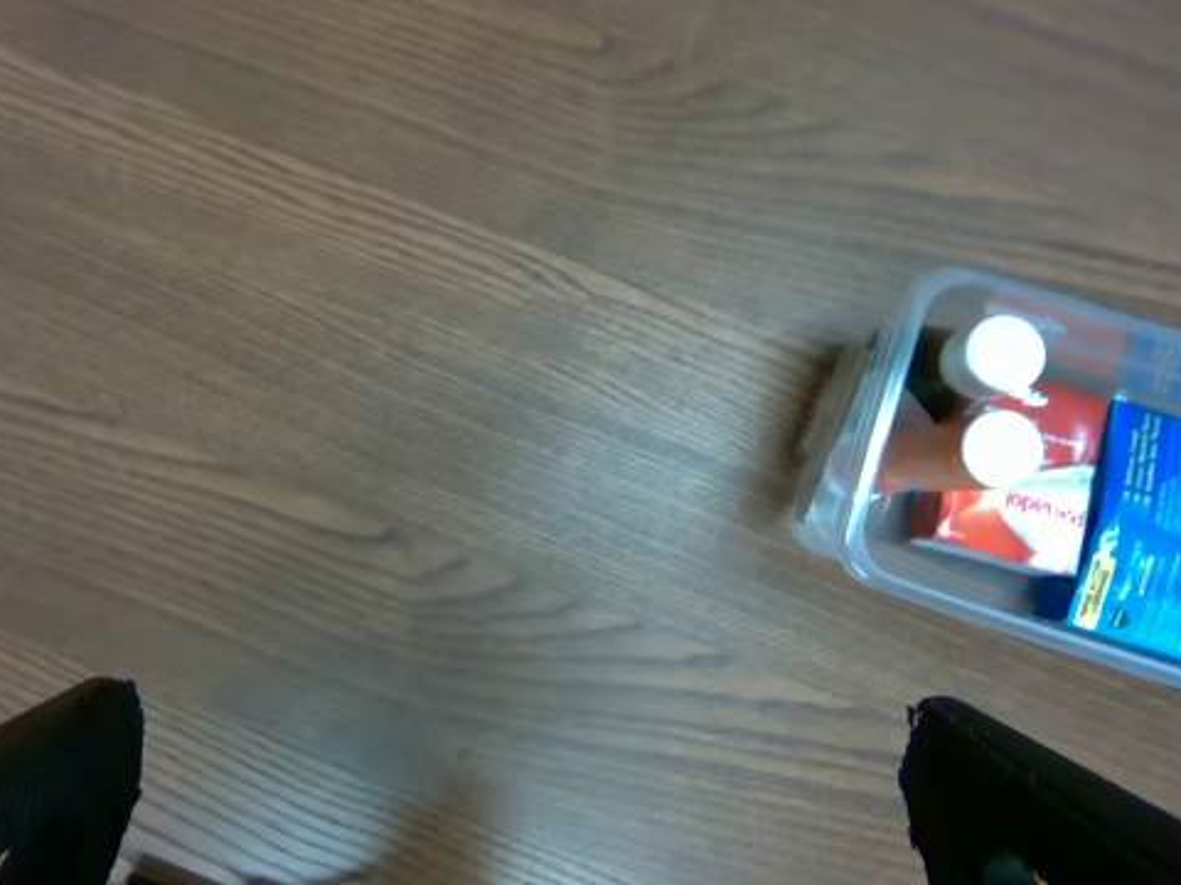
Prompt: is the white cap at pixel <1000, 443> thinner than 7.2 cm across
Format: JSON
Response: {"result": true}

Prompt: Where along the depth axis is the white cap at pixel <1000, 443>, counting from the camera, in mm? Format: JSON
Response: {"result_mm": 295}

